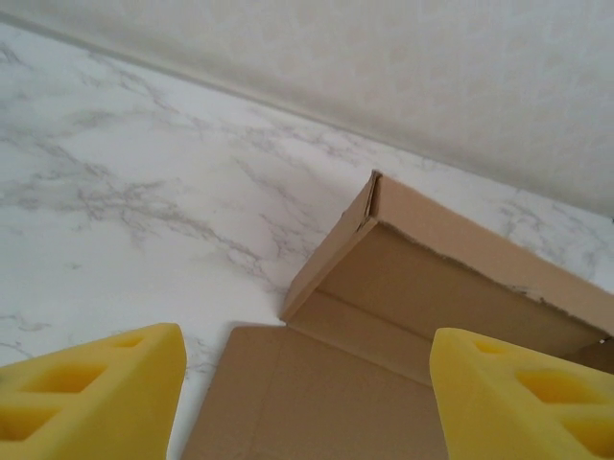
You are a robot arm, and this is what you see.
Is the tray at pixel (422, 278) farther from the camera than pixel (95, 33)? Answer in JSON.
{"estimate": false}
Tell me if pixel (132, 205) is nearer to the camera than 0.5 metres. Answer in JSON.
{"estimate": true}
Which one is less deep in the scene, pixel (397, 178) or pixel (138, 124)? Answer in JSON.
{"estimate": "pixel (138, 124)"}
